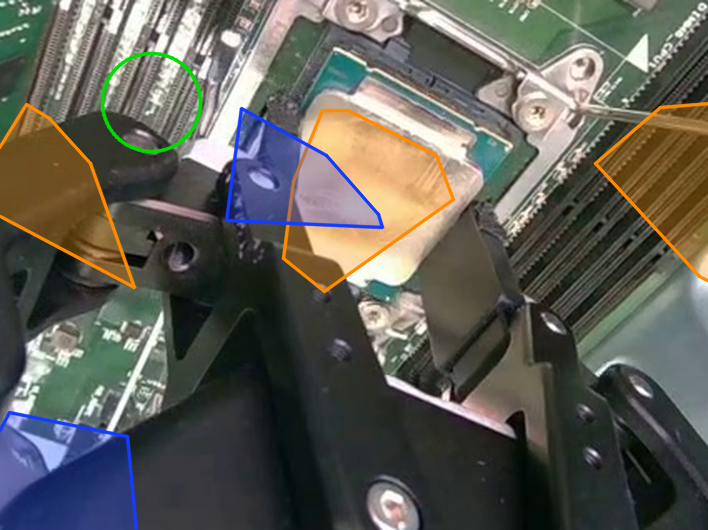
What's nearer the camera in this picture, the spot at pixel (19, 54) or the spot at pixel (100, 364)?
The spot at pixel (19, 54) is closer to the camera.
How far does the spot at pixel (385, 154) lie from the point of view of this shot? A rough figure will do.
14 cm from the camera.
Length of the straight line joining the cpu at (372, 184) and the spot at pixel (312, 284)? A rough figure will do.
About 6 cm, straight-line.
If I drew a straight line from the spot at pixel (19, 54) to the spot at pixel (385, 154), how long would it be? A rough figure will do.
I get 8 cm.
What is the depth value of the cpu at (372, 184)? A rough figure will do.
Maybe 15 cm.
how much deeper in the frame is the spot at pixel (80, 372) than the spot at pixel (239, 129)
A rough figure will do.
Something like 5 cm.
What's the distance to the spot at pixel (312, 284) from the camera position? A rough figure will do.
I'd say 9 cm.
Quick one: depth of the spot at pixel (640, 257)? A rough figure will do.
Roughly 18 cm from the viewpoint.
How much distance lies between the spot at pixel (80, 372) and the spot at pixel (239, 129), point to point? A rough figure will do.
approx 10 cm
